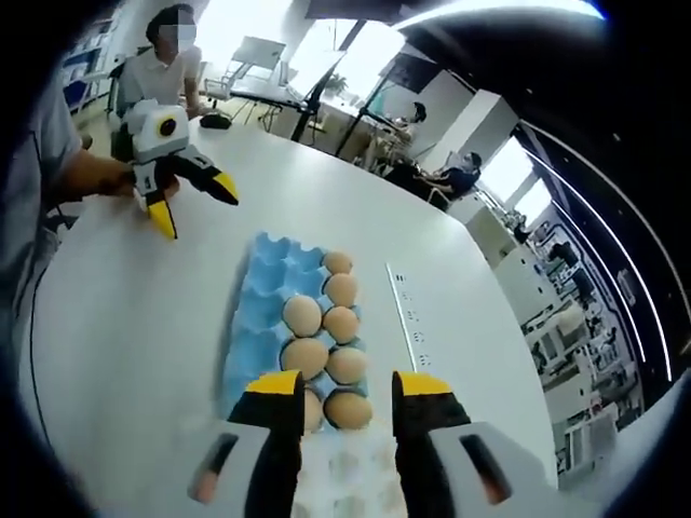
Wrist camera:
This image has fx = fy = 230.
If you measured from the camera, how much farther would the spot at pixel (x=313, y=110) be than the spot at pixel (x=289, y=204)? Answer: 32.0 cm.
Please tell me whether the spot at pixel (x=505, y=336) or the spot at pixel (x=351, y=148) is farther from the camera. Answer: The spot at pixel (x=351, y=148).
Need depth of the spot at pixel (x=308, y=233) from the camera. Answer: 38.7 cm.
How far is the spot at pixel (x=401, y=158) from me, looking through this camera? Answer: 226.0 cm.
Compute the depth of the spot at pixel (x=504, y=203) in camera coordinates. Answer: 468.3 cm.
